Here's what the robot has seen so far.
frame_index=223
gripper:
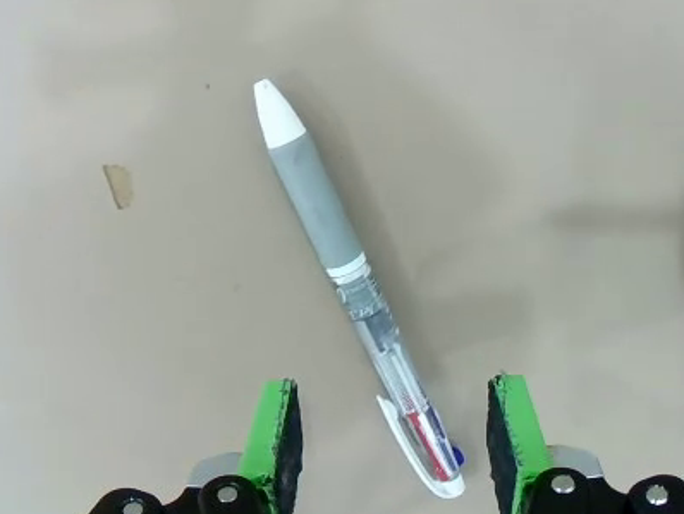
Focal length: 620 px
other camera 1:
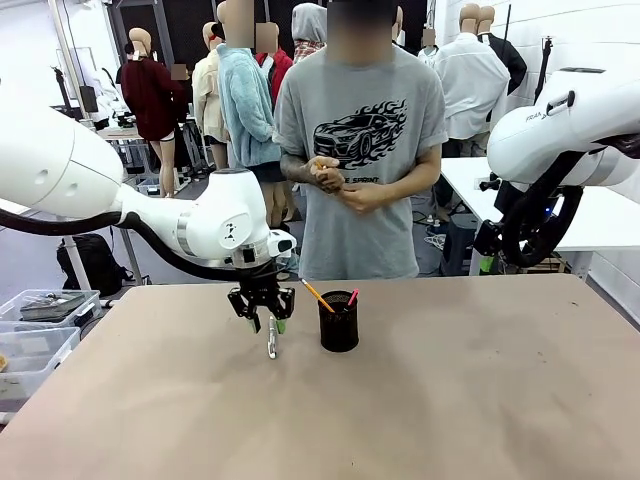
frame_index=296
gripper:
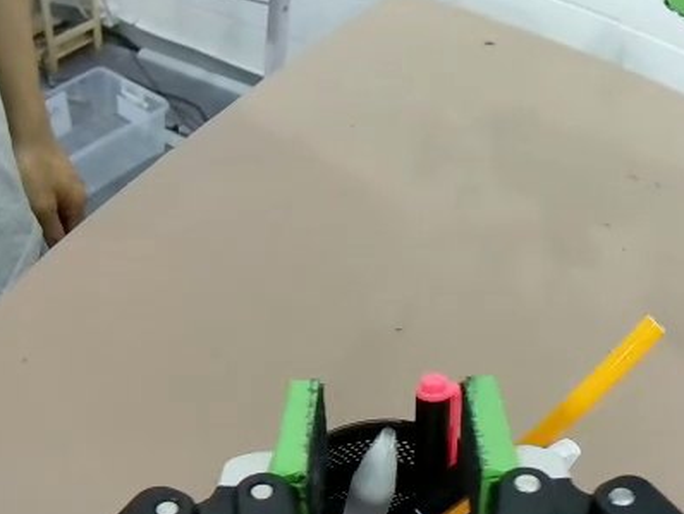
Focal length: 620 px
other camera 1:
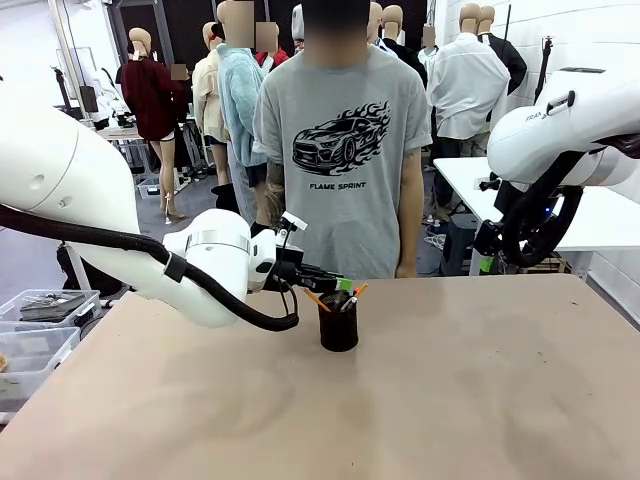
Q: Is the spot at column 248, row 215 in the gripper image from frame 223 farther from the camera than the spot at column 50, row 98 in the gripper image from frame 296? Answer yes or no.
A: no
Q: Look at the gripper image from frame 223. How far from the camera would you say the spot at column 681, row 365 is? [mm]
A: 184 millimeters
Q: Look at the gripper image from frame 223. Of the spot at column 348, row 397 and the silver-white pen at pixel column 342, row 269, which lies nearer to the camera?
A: the silver-white pen at pixel column 342, row 269
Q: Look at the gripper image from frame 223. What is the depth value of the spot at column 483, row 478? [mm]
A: 197 millimeters
